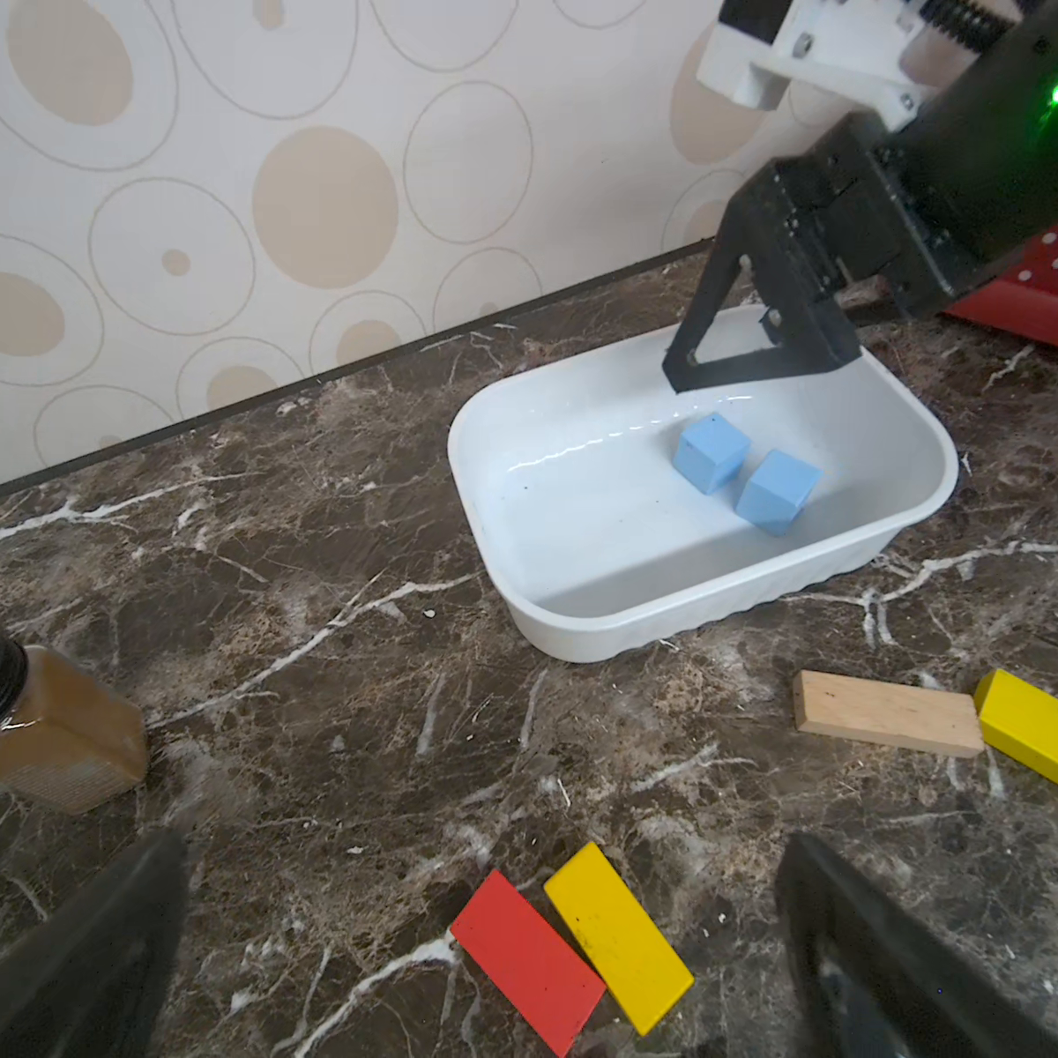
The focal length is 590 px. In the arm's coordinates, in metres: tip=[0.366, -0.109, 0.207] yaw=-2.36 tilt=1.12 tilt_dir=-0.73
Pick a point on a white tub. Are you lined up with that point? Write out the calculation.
White tub: pixel (621, 560)
Where the gripper would land, going straight down: (534, 951)
Error right in the image ≈ 0.059 m
Error up in the image ≈ 0.181 m
Image right, in the arm's axes = (cos(yaw), sin(yaw)) = (cos(-2.36), sin(-2.36)) = (-0.710, -0.704)
Image up, in the arm's axes = (-sin(yaw), cos(yaw)) = (0.704, -0.710)
Move = error right · image right + error up · image up = 0.059 · (-0.710, -0.704) + 0.181 · (0.704, -0.710) = (0.086, -0.170) m
Target = tip + move = (0.366, -0.109) + (0.086, -0.170) = (0.452, -0.279) m
Length of the move = √(0.086² + (-0.170)²) = 0.191 m
Lined up (within 0.02 m)? 0.191 ≥ 0.02, so no
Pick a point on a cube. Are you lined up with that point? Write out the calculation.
Cube: pixel (714, 446)
Where the gripper would land, going straight down: (534, 951)
Error right in the image ≈ 0.120 m
Error up in the image ≈ 0.233 m
Image right, in the arm's axes = (cos(yaw), sin(yaw)) = (cos(-2.36), sin(-2.36)) = (-0.710, -0.704)
Image up, in the arm's axes = (-sin(yaw), cos(yaw)) = (0.704, -0.710)
Move = error right · image right + error up · image up = 0.120 · (-0.710, -0.704) + 0.233 · (0.704, -0.710) = (0.079, -0.250) m
Target = tip + move = (0.366, -0.109) + (0.079, -0.250) = (0.445, -0.359) m
Length of the move = √(0.079² + (-0.250)²) = 0.262 m
Lined up (within 0.02 m)? 0.262 ≥ 0.02, so no
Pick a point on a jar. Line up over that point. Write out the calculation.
Jar: pixel (21, 718)
Where the gripper would land, going straight down: (534, 951)
Error right in the image ≈ -0.205 m
Error up in the image ≈ 0.072 m
Image right, in the arm's axes = (cos(yaw), sin(yaw)) = (cos(-2.36), sin(-2.36)) = (-0.710, -0.704)
Image up, in the arm's axes = (-sin(yaw), cos(yaw)) = (0.704, -0.710)
Move = error right · image right + error up · image up = -0.205 · (-0.710, -0.704) + 0.072 · (0.704, -0.710) = (0.196, 0.093) m
Target = tip + move = (0.366, -0.109) + (0.196, 0.093) = (0.562, -0.016) m
Length of the move = √(0.196² + 0.093²) = 0.217 m
Lined up before moving (within 0.02 m)? 0.217 ≥ 0.02, so no
